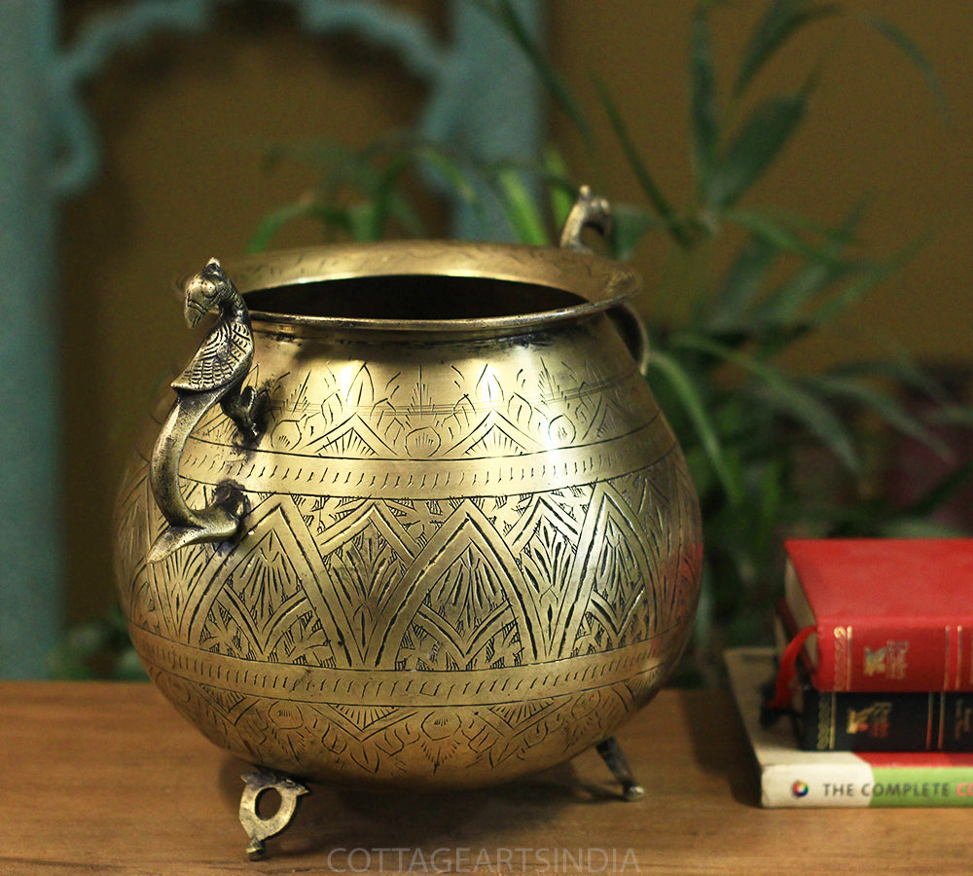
Q: Give me the width of the brass planter, please.
1: 10 centimetres
2: 47 centimetres
3: 22 centimetres
4: 100 centimetres
A: 3
Q: Which is the more distant of the brass planter and the pot rim?
1: the pot rim
2: the brass planter
A: 1
Q: I want to know how far the bird figurine handle at pixel (195, 402) is from the camera.
1: 232 centimetres
2: 126 centimetres
3: 427 centimetres
4: 68 centimetres
A: 4
Q: The brass pot foot at pixel (278, 817) width?
1: 2 centimetres
2: 1 centimetre
3: 4 centimetres
A: 1
Q: From end to end, how long is the bird figurine handle at pixel (195, 402)?
1: 11 centimetres
2: 6 centimetres
A: 1
Q: Camera distance of the brass pot foot at pixel (278, 817)?
1: 142 centimetres
2: 270 centimetres
3: 74 centimetres
4: 39 centimetres
A: 3
Q: What's the physical length of the pot rim?
1: 21 centimetres
2: 13 centimetres
A: 1
Q: need distance the bird figurine handle at pixel (195, 402) to the brass pot foot at pixel (278, 817)
1: 18 centimetres
2: 3 centimetres
3: 9 centimetres
4: 5 centimetres
A: 1
